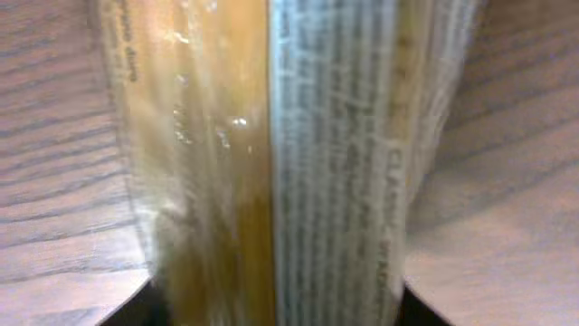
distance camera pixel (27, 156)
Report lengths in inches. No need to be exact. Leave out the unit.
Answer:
4
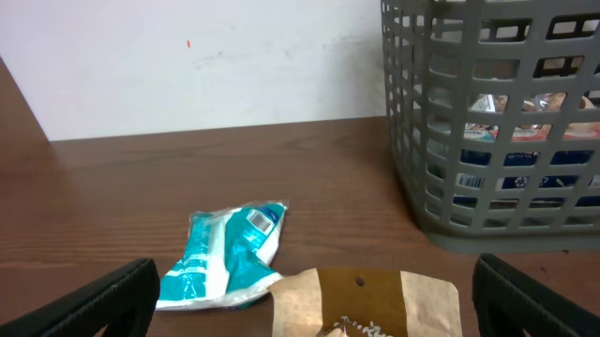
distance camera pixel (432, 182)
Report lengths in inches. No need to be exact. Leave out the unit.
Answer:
11
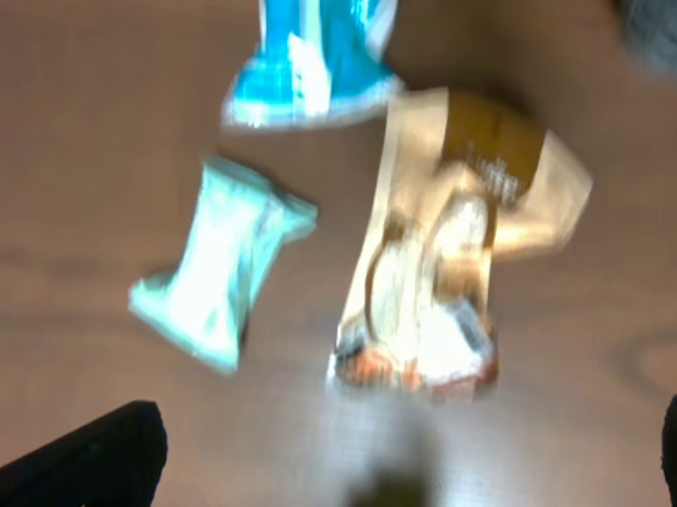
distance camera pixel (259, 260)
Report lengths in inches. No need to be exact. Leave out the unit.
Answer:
14
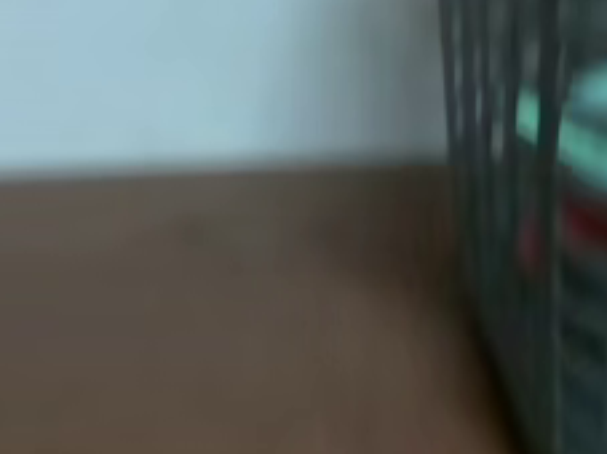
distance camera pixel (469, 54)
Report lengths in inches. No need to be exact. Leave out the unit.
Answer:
14
